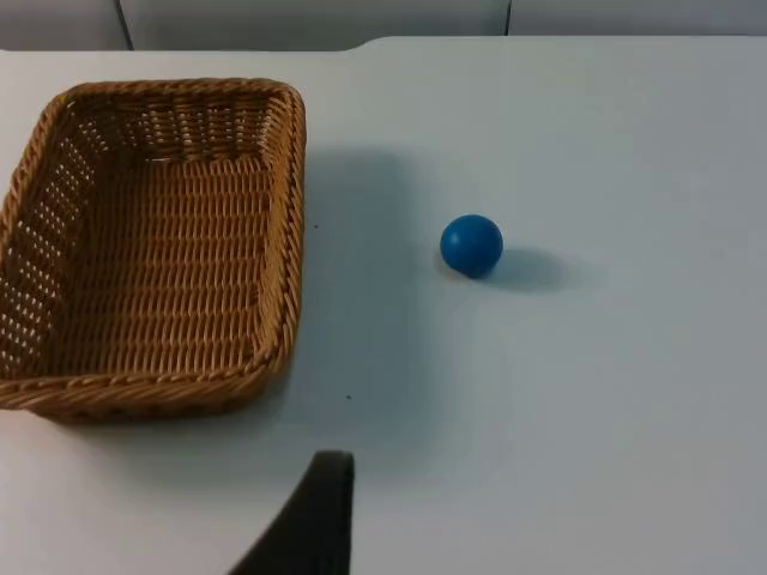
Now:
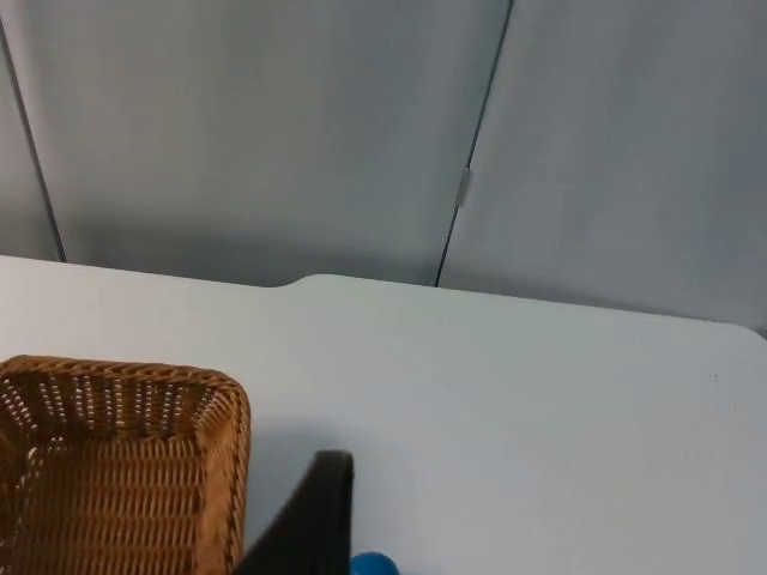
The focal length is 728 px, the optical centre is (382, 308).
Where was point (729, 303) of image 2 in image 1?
out of view
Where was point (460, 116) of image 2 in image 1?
out of view
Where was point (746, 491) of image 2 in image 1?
out of view
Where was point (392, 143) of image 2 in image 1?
out of view
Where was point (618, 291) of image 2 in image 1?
[700, 16]
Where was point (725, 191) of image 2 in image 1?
out of view
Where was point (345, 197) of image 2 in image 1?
out of view
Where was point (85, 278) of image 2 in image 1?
[158, 60]
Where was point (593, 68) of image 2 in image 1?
out of view
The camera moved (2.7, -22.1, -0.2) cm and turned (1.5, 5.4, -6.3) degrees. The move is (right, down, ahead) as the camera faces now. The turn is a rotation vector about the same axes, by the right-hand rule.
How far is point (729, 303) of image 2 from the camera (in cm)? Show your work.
In image 1: out of view, so can't triangulate
Depth ~ 77.3 cm
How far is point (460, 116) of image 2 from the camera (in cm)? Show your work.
In image 1: out of view, so can't triangulate
Depth ~ 62.5 cm
